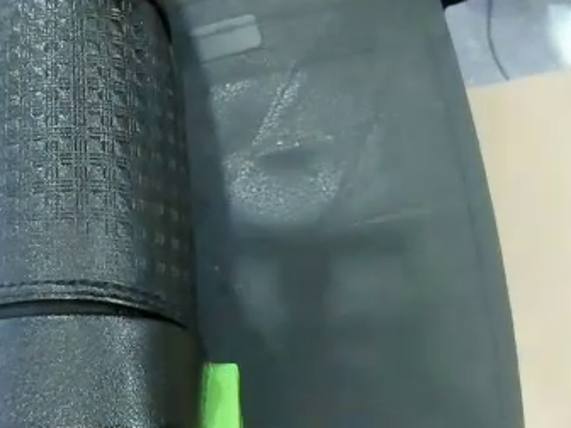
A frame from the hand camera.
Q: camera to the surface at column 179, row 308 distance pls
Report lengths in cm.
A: 12 centimeters.
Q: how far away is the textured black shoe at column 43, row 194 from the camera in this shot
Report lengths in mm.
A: 107 millimeters.
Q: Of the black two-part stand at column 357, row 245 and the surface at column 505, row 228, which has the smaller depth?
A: The black two-part stand at column 357, row 245.
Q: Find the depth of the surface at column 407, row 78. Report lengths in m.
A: 0.24 meters.
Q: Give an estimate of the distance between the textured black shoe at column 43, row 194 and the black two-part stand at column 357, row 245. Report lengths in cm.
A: 15 centimeters.
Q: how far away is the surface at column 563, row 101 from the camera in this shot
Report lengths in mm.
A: 345 millimeters.
